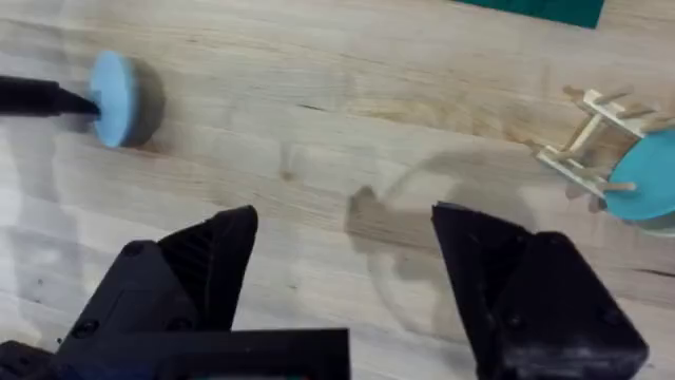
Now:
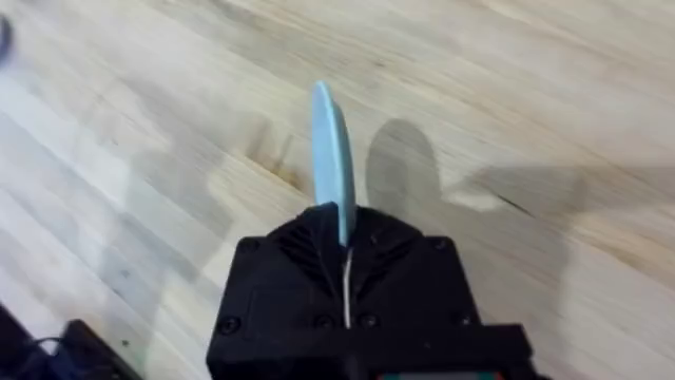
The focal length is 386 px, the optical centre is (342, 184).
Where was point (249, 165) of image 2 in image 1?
[118, 150]
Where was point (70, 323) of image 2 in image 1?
[2, 346]
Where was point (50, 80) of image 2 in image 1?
out of view
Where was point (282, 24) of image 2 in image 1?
[110, 33]
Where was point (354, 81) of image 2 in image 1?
[179, 58]
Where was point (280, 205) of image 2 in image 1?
[152, 172]
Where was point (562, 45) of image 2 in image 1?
out of view
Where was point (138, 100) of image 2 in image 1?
[6, 132]
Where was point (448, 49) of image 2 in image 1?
[236, 14]
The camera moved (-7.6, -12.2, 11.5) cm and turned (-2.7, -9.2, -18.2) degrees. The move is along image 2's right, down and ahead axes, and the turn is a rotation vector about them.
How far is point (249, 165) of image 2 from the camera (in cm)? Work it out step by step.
Match in image 1: (118, 150)
Lens distortion: small
Without the rotation = (118, 150) rotated by (2.7, 9.2, 18.2) degrees = (215, 80)
Shift in y = 80 - 165 = -85 px
Pixels from centre = 80 - 184 = -104 px
Depth = (focal length * move down - pixels from centre * move ahead) / shift = (386 * (-12.2) - (-104) * 11.5) / (-85) = (-4709.2 - (-1196)) / (-85) = -3513.2 / (-85) = 41.3 cm
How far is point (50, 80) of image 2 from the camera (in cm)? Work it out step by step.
Match in image 1: out of view, so can't triangulate
Estimated depth ~ 52.0 cm
